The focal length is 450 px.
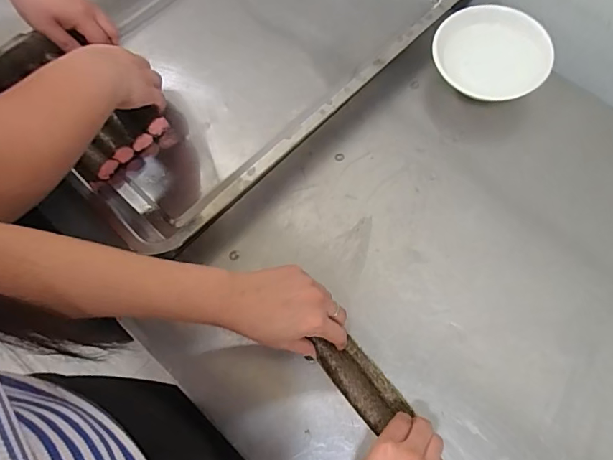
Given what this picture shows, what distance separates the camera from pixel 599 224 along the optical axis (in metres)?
0.489

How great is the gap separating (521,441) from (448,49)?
18.92 inches

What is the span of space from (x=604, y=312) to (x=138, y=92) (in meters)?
0.574

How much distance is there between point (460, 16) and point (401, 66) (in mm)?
98

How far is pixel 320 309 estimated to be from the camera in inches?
15.85

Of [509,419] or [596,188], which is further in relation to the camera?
[596,188]

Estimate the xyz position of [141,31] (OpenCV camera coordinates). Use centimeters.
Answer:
(-23.7, -28.7, 70.2)

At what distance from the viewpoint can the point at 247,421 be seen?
459 mm

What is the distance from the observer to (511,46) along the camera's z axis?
21.88 inches

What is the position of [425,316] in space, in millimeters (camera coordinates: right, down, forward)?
(131, 96, 475)

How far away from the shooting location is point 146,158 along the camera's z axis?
0.603 metres

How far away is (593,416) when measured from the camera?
0.408 m

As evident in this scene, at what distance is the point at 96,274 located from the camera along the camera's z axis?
34.8cm

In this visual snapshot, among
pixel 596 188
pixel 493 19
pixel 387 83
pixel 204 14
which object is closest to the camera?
pixel 596 188

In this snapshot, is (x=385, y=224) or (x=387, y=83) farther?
(x=387, y=83)

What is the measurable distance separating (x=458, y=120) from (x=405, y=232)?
0.176 m

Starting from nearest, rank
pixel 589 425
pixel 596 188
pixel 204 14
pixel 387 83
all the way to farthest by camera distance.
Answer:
pixel 589 425
pixel 596 188
pixel 387 83
pixel 204 14

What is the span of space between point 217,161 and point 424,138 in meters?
0.268

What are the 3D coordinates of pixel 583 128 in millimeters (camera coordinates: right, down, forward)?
(340, -125, 521)

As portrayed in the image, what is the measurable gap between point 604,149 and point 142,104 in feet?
1.804

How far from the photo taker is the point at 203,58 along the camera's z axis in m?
0.670

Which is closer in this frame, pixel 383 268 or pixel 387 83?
pixel 383 268

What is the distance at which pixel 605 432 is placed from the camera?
40.0 centimetres
